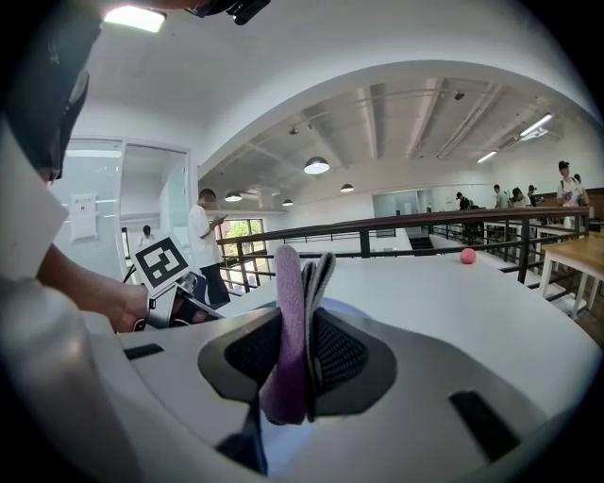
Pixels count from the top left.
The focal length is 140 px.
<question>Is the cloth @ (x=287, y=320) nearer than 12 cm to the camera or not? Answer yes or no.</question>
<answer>yes</answer>
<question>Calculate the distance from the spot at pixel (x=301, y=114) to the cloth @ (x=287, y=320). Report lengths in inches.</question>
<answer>about 150.4 in</answer>
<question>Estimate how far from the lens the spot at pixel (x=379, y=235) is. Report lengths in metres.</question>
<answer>about 5.946 m</answer>
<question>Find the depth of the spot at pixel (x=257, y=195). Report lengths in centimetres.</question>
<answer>about 518.8 cm</answer>
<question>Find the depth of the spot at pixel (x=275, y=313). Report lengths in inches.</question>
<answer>about 3.5 in</answer>
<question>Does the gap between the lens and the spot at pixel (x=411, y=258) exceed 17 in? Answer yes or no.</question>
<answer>yes</answer>
